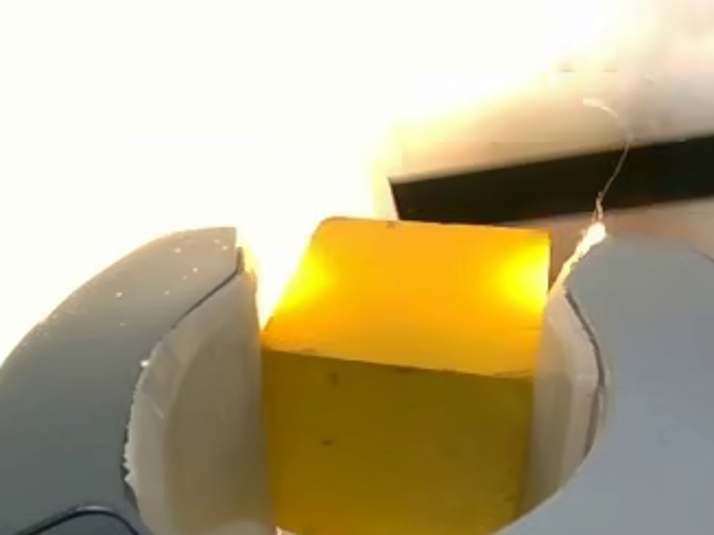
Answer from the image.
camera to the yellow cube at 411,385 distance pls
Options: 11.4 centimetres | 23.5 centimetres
11.4 centimetres
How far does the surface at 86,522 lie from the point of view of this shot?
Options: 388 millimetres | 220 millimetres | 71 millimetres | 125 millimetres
71 millimetres
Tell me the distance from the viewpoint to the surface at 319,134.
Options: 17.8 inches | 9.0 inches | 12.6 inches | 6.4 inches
9.0 inches
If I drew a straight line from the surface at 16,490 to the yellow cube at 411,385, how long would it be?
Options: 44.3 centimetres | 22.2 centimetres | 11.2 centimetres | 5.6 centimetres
5.6 centimetres
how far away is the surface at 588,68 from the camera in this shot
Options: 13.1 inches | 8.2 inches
8.2 inches
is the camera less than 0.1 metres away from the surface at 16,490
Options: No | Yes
Yes
